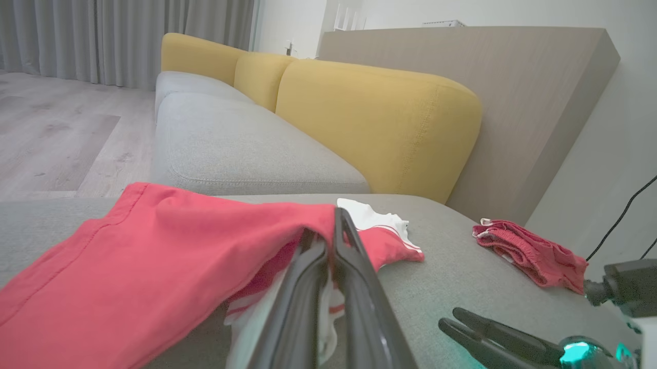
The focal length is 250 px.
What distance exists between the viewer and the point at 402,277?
305mm

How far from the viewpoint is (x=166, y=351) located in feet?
0.555

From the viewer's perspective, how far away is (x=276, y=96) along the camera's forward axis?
1.621m

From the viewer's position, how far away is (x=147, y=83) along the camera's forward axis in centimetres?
283.3

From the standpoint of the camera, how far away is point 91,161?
1.124 m

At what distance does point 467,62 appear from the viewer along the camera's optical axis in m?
0.876

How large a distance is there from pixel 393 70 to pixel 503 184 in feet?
1.705

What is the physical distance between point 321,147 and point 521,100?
0.645m

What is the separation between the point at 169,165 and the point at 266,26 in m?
2.789

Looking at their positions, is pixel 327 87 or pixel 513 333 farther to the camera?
pixel 327 87

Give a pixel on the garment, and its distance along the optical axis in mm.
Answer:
[154,257], 225 mm

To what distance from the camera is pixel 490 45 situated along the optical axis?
80.6 cm

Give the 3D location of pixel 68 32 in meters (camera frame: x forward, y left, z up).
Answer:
(2.295, 2.604, 1.651)

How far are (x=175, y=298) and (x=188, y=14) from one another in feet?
11.998

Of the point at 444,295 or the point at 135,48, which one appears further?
the point at 135,48

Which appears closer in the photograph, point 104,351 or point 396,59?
point 104,351

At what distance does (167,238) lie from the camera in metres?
0.249

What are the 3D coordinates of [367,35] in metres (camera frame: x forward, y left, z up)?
(1.309, -0.204, 0.860)
